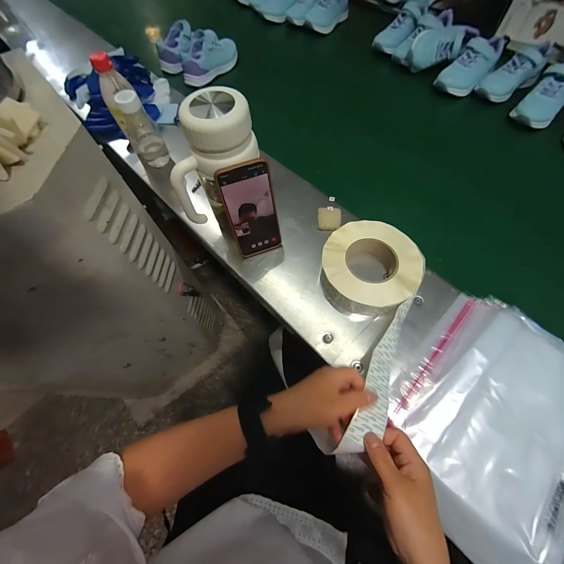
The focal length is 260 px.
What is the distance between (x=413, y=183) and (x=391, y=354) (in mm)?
423

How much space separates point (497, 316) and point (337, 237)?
265 mm

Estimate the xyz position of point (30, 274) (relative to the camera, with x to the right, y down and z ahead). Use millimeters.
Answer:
(-360, -10, 370)

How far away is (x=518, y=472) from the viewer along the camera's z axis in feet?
1.025

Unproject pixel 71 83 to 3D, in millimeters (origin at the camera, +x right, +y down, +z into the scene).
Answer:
(-555, -522, 682)

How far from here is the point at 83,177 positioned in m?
0.370

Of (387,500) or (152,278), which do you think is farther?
(152,278)

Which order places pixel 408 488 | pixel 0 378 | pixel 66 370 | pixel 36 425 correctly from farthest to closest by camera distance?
pixel 36 425, pixel 66 370, pixel 0 378, pixel 408 488

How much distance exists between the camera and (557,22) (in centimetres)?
68.4

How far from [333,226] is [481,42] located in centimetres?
65.9

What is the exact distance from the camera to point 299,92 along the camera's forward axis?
0.832 meters

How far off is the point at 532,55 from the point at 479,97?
0.384 ft

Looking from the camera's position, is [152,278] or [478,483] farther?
[152,278]

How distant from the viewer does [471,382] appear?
352 millimetres

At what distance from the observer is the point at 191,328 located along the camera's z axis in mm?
819

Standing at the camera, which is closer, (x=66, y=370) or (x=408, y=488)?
(x=408, y=488)

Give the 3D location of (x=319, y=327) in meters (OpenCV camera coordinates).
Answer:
(0.058, 0.072, 0.407)

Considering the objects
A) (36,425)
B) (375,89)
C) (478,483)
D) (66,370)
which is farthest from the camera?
(36,425)

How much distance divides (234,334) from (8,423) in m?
0.963

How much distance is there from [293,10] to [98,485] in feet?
4.102

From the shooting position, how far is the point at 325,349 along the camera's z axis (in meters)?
0.393

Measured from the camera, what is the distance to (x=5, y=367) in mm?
470

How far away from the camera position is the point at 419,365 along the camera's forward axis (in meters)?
0.368
